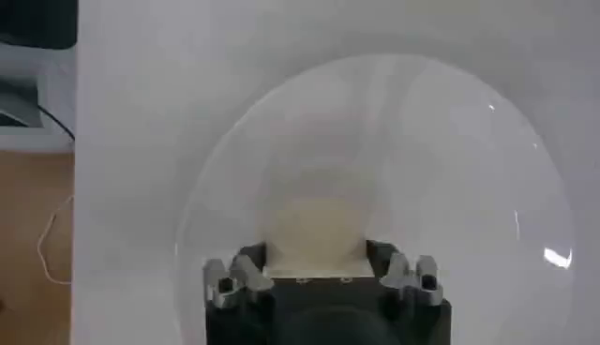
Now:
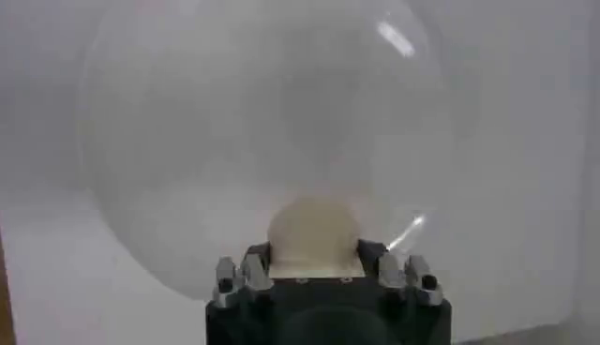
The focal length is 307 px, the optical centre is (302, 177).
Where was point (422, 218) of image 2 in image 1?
out of view
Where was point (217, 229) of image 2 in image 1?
out of view
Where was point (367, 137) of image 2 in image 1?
[476, 266]
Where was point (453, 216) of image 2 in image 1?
out of view
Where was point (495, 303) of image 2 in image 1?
out of view
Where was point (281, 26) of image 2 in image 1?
[397, 146]
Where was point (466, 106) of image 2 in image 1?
[582, 232]
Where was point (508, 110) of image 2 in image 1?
out of view
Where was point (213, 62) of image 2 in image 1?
[321, 181]
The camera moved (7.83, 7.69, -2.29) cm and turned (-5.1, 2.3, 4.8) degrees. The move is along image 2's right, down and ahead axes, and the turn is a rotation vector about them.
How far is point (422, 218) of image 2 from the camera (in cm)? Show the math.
Match in image 1: out of view, so can't triangulate
Depth by eye ≈ 30.8 cm
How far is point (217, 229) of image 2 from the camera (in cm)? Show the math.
Match in image 1: out of view, so can't triangulate
Depth by eye ≈ 27.0 cm
